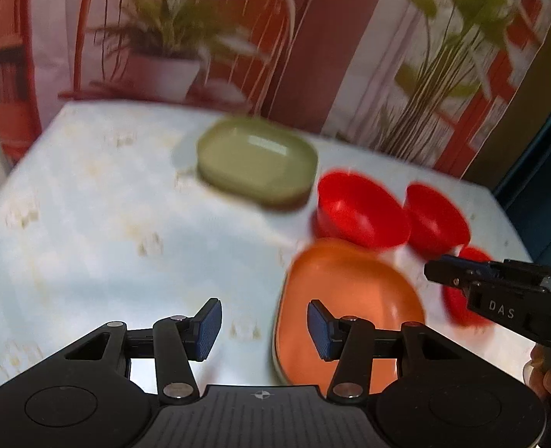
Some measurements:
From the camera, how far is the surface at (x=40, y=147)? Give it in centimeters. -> 30
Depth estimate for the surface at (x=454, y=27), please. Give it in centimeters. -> 37
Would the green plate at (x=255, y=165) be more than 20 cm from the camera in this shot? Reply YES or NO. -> YES
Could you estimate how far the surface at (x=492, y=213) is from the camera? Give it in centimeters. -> 55
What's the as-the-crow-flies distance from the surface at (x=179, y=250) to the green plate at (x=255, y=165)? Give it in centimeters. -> 16
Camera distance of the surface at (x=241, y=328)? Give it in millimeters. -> 230
